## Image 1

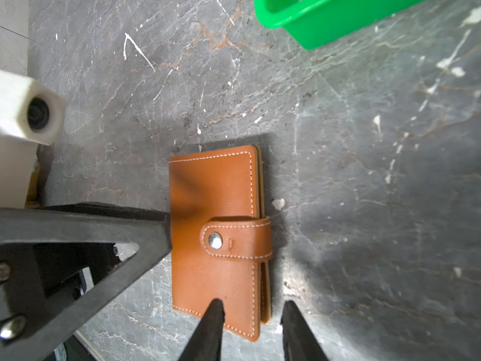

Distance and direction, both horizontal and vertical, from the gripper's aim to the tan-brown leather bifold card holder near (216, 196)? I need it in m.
Left by 0.021 m; up by 0.025 m.
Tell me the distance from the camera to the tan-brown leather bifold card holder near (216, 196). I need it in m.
Approximately 0.132 m.
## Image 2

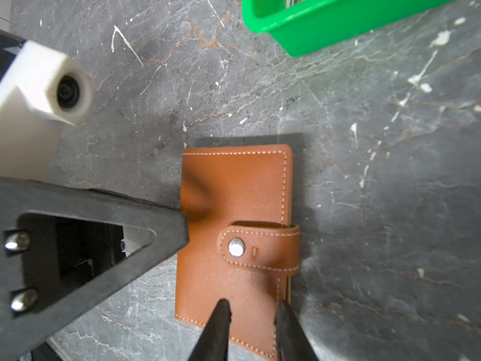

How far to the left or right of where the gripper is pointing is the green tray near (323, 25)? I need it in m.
Right by 0.034 m.
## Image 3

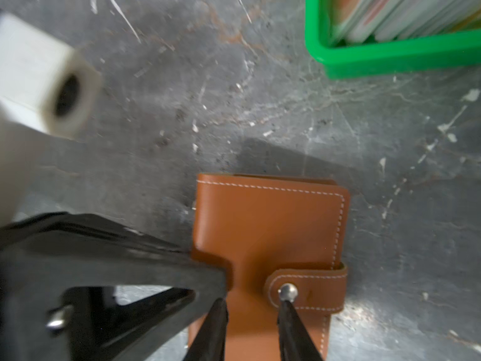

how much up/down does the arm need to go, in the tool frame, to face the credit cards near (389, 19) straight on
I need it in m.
Up by 0.108 m.
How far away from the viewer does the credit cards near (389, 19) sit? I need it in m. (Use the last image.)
Approximately 0.094 m.
